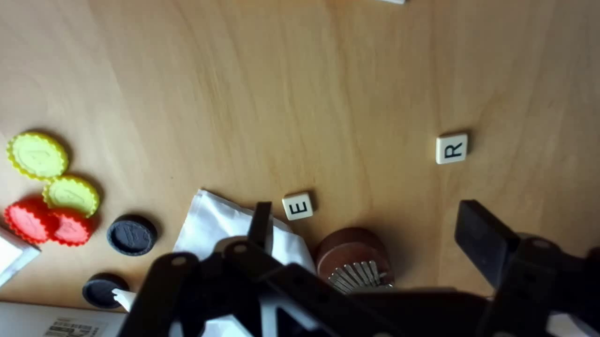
Estimate where the tile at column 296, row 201 is relative to the camera in 3D, returning x, y, z in inches with axes x right, y down, z forward.
Answer: (-0.1, 0.8, 9.2)
Express the location of the dark round disc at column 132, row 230 relative to the camera as a 3D vector in inches, with the axes being x right, y down, z forward.
Answer: (-4.6, 1.6, 9.4)
